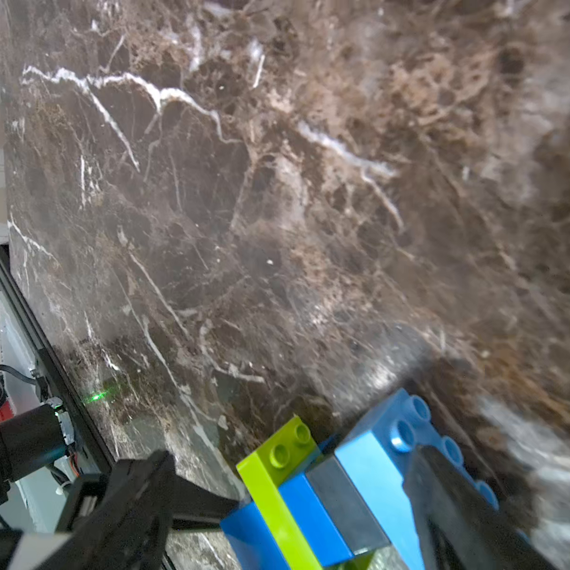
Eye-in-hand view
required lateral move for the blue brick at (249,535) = Left.
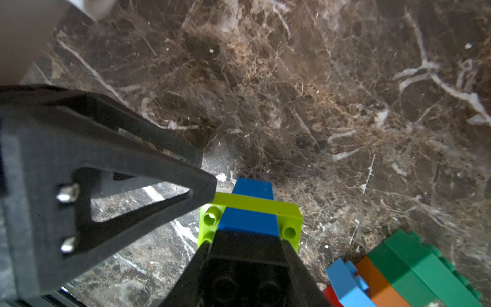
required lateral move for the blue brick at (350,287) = Right.
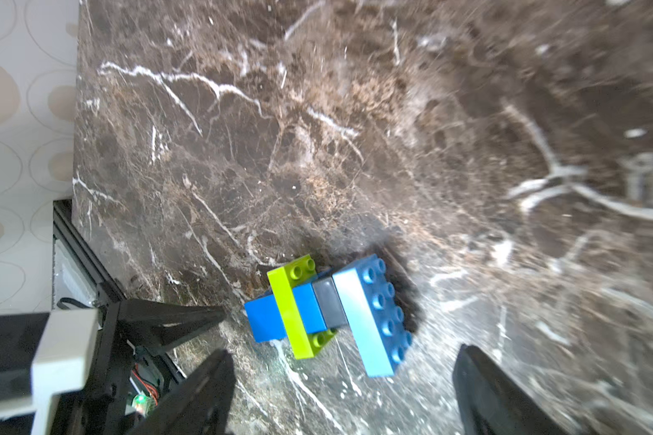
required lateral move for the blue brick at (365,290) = Right.
